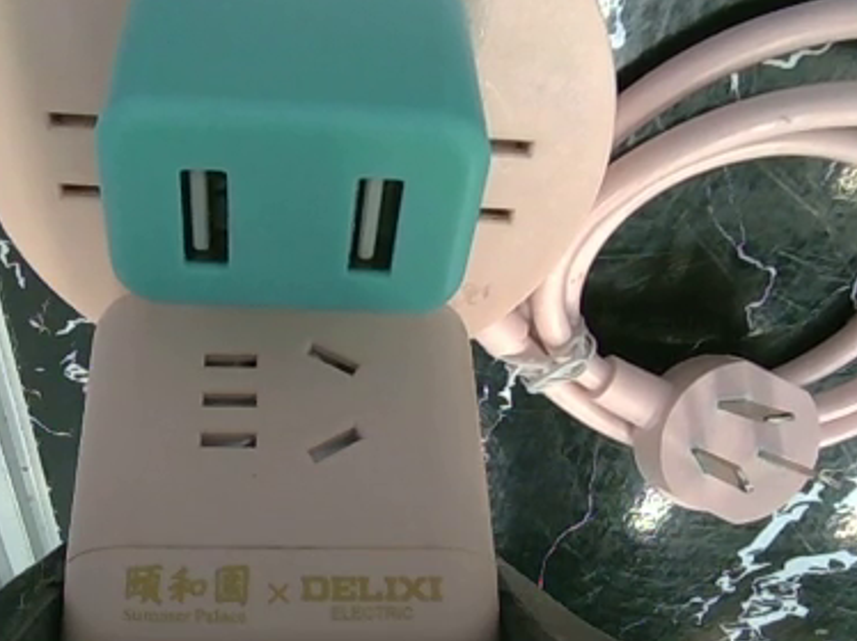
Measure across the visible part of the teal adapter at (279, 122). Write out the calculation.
True size ≈ 3.8 cm
Endpoints: (102, 115), (487, 132)
Size in pixels = sqrt((487 - 102)^2 + (132 - 115)^2) = 385 px
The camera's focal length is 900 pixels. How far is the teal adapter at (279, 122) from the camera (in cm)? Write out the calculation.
Depth = focal length * true size / size in pixels = 900 * 3.8 / 385 = 8.9 cm
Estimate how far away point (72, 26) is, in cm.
12.2
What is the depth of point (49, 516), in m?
0.271
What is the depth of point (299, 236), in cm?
9.7
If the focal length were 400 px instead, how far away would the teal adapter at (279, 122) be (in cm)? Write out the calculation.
Depth = focal length * true size / size in pixels = 400 * 3.8 / 385 = 3.9 cm
